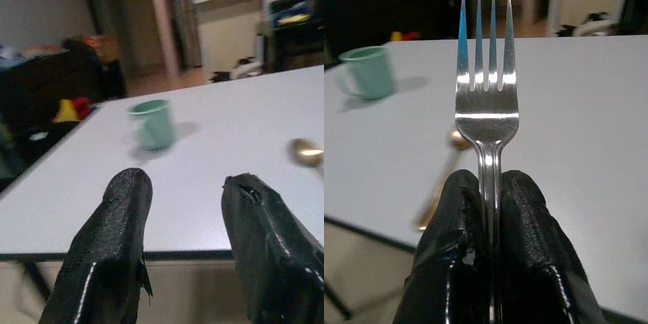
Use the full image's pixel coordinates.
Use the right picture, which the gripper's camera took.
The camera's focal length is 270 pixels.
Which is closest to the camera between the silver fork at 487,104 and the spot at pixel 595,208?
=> The silver fork at 487,104
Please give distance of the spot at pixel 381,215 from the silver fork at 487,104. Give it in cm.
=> 19.1 cm
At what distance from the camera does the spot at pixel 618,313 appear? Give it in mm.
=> 185 mm
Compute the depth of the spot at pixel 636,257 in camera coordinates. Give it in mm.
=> 212 mm
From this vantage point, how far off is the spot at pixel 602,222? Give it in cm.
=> 23.9 cm
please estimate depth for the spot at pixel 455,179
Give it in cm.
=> 8.7 cm
